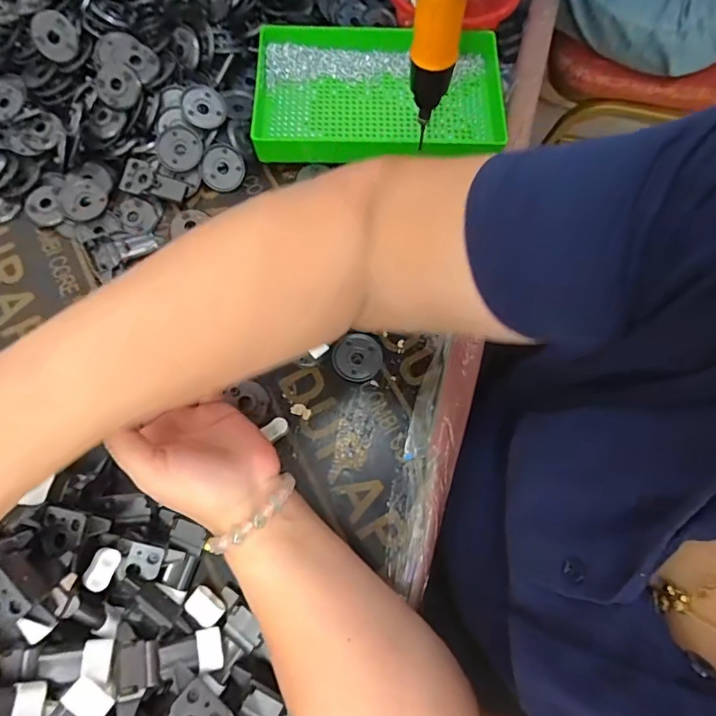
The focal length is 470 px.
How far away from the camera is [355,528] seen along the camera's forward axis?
0.375 metres

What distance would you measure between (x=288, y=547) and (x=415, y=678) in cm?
11.2

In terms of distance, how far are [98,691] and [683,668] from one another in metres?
0.307

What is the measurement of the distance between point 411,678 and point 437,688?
2.1 centimetres

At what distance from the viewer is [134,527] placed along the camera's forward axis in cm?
35.0

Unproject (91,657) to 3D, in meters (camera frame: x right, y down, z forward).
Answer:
(-0.165, 0.185, 0.290)

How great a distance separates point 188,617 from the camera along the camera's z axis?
1.088 ft

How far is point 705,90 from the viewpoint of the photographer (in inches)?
35.85

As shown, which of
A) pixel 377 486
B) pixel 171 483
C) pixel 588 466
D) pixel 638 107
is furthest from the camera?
pixel 638 107

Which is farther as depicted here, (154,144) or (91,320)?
(154,144)

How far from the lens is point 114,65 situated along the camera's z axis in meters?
0.442

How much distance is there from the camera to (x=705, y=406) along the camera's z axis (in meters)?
0.191

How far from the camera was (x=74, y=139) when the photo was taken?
445mm

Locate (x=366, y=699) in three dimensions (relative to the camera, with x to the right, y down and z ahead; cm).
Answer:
(0.5, 20.5, 28.1)

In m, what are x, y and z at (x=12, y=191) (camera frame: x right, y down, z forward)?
(-0.337, -0.162, 0.457)

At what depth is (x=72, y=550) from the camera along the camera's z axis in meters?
0.315

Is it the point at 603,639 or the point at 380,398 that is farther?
the point at 380,398

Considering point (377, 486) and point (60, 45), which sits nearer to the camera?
point (377, 486)

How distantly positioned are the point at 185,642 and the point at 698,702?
0.289 m

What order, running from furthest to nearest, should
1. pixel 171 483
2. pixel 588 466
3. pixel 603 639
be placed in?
pixel 171 483 → pixel 588 466 → pixel 603 639

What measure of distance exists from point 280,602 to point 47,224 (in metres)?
0.407

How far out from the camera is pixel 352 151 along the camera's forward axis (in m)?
0.449

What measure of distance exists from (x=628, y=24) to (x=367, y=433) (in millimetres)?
861
